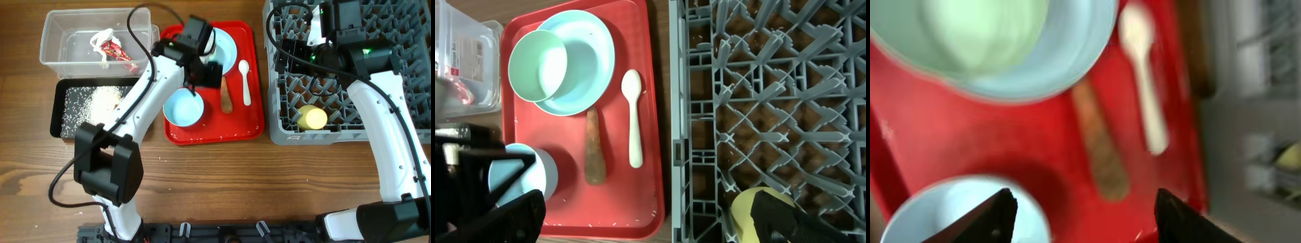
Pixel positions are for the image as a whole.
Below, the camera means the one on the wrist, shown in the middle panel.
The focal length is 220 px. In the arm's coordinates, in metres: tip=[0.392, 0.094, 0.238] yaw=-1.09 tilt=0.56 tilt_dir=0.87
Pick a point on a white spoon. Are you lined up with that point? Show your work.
White spoon: at (634, 118)
Spot straight below the gripper: (680, 164)
Error right in the picture ≈ -0.083 m
Error up in the picture ≈ 0.060 m
Picture right, in the arm's axes = (cos(yaw), sin(yaw)) = (cos(-1.09), sin(-1.09)) = (0.462, -0.887)
Picture up, in the arm's axes = (-sin(yaw), cos(yaw)) = (0.887, 0.462)
Move = error right * picture right + error up * picture up = -0.083 * (0.462, -0.887) + 0.060 * (0.887, 0.462) = (0.015, 0.101) m
New position = tip + move = (0.392, 0.094) + (0.015, 0.101) = (0.407, 0.195) m
Length of the move = sqrt(0.015^2 + 0.101^2) = 0.102 m
Lined up (within 0.02 m)? 0.102 >= 0.02, so no
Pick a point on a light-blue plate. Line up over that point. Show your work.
Light-blue plate: at (590, 60)
Spot straight below the gripper: (680, 164)
Error right in the picture ≈ -0.164 m
Error up in the picture ≈ 0.162 m
Picture right, in the arm's axes = (cos(yaw), sin(yaw)) = (cos(-1.09), sin(-1.09)) = (0.462, -0.887)
Picture up, in the arm's axes = (-sin(yaw), cos(yaw)) = (0.887, 0.462)
Move = error right * picture right + error up * picture up = -0.164 * (0.462, -0.887) + 0.162 * (0.887, 0.462) = (0.068, 0.220) m
New position = tip + move = (0.392, 0.094) + (0.068, 0.220) = (0.460, 0.314) m
Length of the move = sqrt(0.068^2 + 0.220^2) = 0.230 m
Lined up to begin with (within 0.02 m)? 0.230 >= 0.02, so no
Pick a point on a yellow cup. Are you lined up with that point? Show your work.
Yellow cup: at (744, 211)
Spot straight below the gripper: (680, 164)
Error right in the picture ≈ 0.071 m
Error up in the picture ≈ -0.055 m
Picture right, in the arm's axes = (cos(yaw), sin(yaw)) = (cos(-1.09), sin(-1.09)) = (0.462, -0.887)
Picture up, in the arm's axes = (-sin(yaw), cos(yaw)) = (0.887, 0.462)
Move = error right * picture right + error up * picture up = 0.071 * (0.462, -0.887) + (-0.055) * (0.887, 0.462) = (-0.016, -0.088) m
New position = tip + move = (0.392, 0.094) + (-0.016, -0.088) = (0.376, 0.006) m
Length of the move = sqrt((-0.016)^2 + (-0.088)^2) = 0.089 m
Lined up (within 0.02 m)? 0.089 >= 0.02, so no
